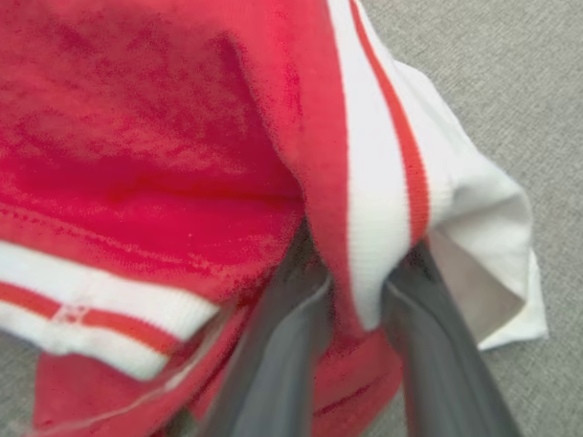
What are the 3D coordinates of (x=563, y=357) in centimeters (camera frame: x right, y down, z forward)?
(8.0, 4.1, 13.3)

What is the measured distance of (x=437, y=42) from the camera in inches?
7.38

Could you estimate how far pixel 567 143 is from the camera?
0.553ft

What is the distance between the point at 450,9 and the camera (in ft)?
0.654

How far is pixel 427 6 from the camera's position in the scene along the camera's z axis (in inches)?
7.85

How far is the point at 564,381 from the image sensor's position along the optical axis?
0.130 meters

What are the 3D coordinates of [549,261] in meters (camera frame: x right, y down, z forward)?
(0.083, 0.014, 0.146)

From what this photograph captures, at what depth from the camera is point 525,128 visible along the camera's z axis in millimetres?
170

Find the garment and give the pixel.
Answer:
(16, 91)

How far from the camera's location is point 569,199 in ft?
0.514

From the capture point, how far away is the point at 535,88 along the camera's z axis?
180 mm

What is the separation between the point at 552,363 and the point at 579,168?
0.249ft
